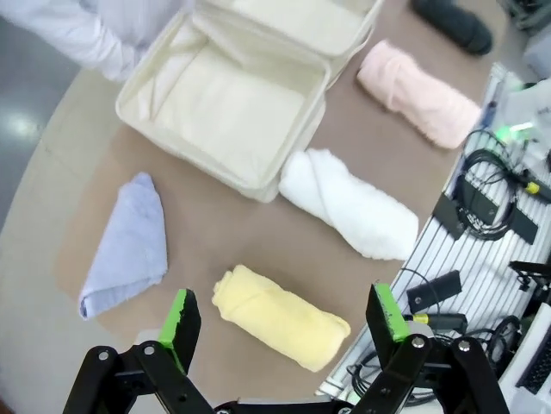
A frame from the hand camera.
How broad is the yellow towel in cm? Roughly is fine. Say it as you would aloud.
Nine centimetres.

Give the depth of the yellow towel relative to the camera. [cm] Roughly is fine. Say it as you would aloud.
Forty-seven centimetres.

